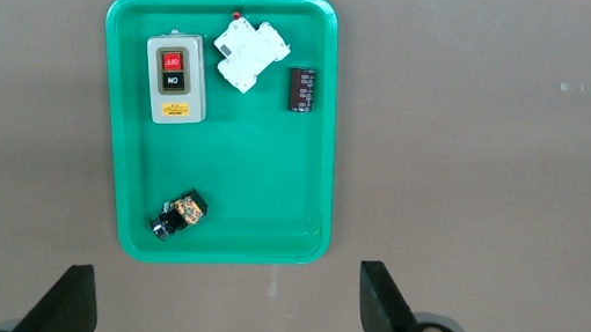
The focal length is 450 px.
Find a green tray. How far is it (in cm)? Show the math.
Position in the image: (258, 157)
Edges: (111, 128), (334, 128)
Size in pixels = 334 - 111 = 223 px
Actual size ≈ 26.2 cm
Distance = focal length * actual size / size in pixels = 450 * 26.2 / 223 = 52.9 cm
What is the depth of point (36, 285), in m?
0.604
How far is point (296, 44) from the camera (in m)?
0.533
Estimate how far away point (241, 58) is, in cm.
50.4
